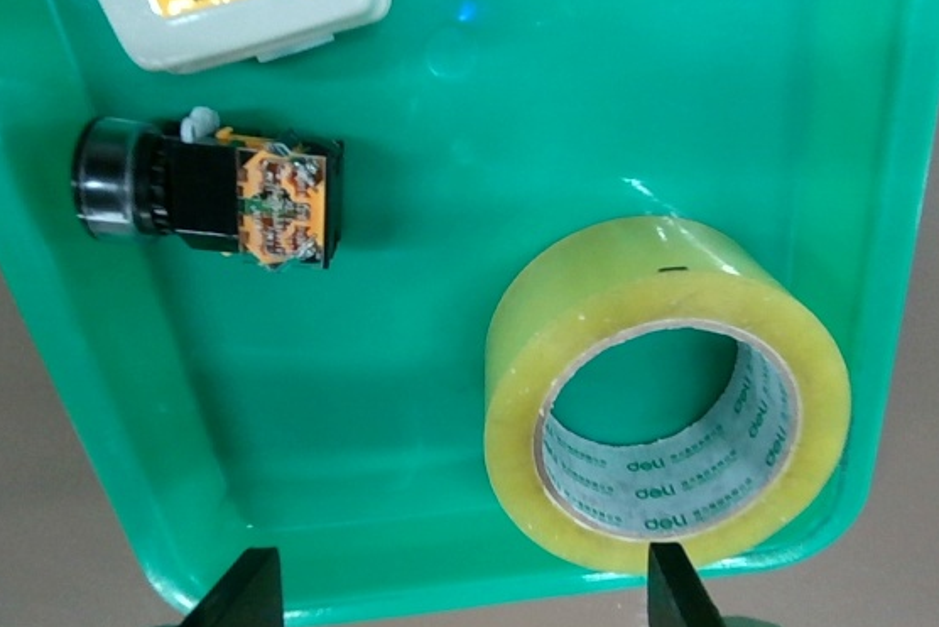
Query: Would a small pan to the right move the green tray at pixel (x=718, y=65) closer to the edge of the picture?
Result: No.
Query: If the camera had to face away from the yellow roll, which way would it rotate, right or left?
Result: Left.
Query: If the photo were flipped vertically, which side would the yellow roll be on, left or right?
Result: Right.
